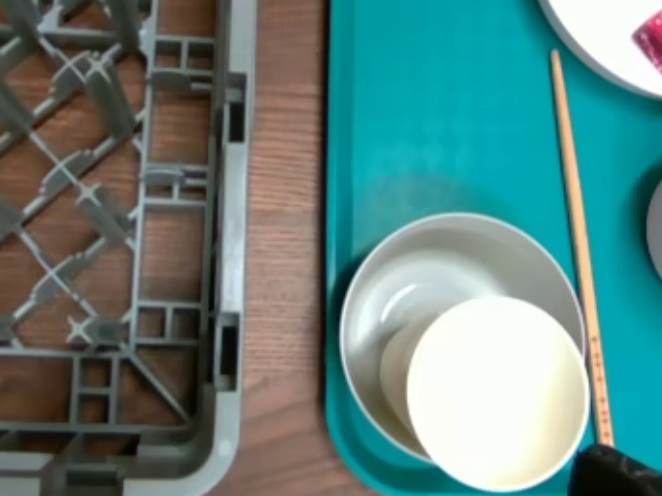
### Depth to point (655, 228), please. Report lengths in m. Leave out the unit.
0.368

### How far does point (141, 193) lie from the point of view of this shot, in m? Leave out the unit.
0.319

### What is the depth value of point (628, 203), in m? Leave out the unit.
0.382

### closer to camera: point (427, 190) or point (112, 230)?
point (112, 230)

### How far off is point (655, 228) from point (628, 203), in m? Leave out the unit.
0.022

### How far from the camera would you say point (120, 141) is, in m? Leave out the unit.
0.319

